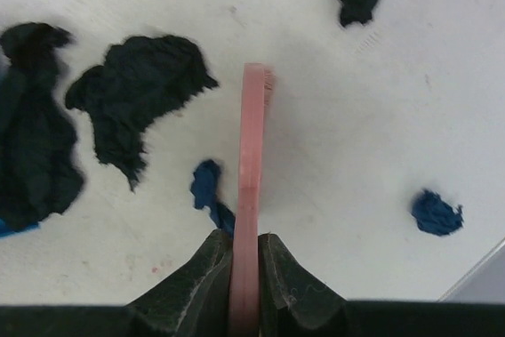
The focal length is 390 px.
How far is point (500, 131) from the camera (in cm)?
30.3
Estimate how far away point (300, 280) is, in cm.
9.0
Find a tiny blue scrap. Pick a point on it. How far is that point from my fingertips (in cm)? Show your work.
Where the fingertips would meet: pixel (243, 236), depth ≈ 14.9 cm
Tiny blue scrap: pixel (438, 220), depth ≈ 30.9 cm
Forward = object depth − fingertip depth = 30.9 − 14.9 = 16.0 cm
Right of the fingertips ≈ 15.4 cm
Down from the fingertips ≈ 0.7 cm
Total distance = √(forward² + right² + down²) = √(16.0² + 15.4² + 0.7²) = 22.2 cm
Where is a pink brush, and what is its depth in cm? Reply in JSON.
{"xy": [258, 76], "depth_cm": 16.1}
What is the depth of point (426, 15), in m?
0.253
